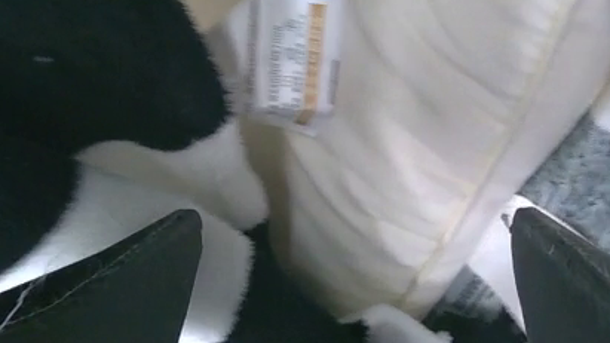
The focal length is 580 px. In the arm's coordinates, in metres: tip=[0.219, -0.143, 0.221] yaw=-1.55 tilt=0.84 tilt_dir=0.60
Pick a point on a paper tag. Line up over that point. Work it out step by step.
Paper tag: at (285, 30)
Going straight down, the gripper lands at: (559, 122)
Error right in the picture ≈ -0.037 m
Error up in the picture ≈ 0.050 m
Picture right, in the arm's axes = (cos(yaw), sin(yaw)) = (cos(-1.55), sin(-1.55)) = (0.021, -1.000)
Picture up, in the arm's axes = (-sin(yaw), cos(yaw)) = (1.000, 0.021)
Move = error right * picture right + error up * picture up = -0.037 * (0.021, -1.000) + 0.050 * (1.000, 0.021) = (0.049, 0.038) m
Goal = tip + move = (0.219, -0.143) + (0.049, 0.038) = (0.268, -0.105) m
Distance to move = sqrt(0.049^2 + 0.038^2) = 0.062 m
Lined up to begin with (within 0.02 m)? 0.062 >= 0.02, so no
